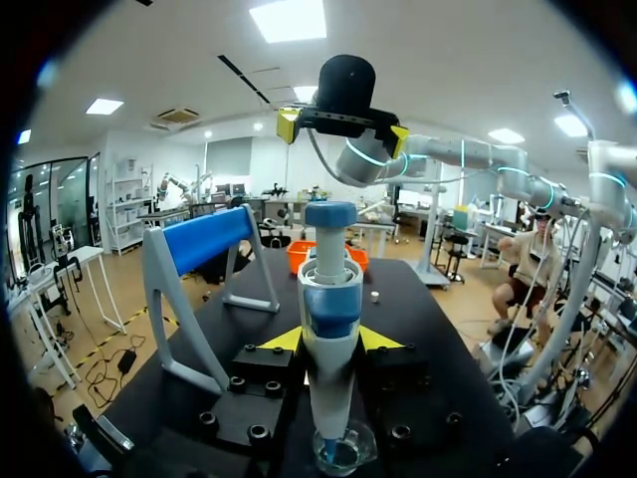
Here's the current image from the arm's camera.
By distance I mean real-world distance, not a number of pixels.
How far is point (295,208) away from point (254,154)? about 244.4 cm
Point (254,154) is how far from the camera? about 526.6 cm
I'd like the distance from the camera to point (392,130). about 20.5 cm
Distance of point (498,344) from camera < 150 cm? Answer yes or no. yes
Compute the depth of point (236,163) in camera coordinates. about 534.1 cm
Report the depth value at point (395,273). about 82.3 cm
